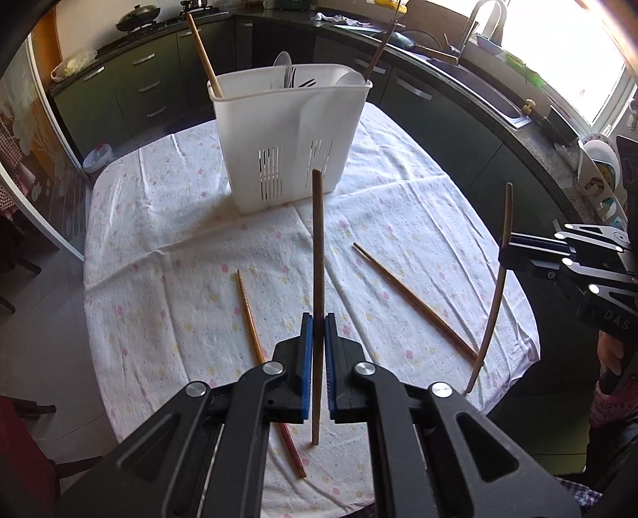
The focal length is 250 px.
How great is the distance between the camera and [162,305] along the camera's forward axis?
22.6 centimetres

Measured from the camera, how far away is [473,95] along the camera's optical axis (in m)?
0.469

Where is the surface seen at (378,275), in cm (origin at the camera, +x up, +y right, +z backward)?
(-1.7, 7.0, -27.5)

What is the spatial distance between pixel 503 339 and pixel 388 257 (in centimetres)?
20.8

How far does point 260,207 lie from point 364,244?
13.4cm

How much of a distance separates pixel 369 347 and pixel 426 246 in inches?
6.13

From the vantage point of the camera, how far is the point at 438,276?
28.6 centimetres

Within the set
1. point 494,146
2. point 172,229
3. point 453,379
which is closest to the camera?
point 453,379

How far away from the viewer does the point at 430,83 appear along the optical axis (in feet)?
1.647

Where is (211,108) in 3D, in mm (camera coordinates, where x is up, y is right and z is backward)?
(1195, -823, -1516)

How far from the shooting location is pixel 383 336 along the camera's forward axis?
0.805 feet

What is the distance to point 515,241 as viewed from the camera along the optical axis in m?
0.124

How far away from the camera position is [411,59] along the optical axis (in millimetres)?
517

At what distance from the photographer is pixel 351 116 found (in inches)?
8.20

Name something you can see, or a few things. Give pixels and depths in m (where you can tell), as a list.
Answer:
- white utensil holder (291, 135): 0.207 m
- flowered tablecloth (179, 239): 0.263 m
- dark brown chopstick (318, 279)

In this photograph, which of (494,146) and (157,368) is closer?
(157,368)

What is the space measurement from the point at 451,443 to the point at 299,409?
4.7 centimetres
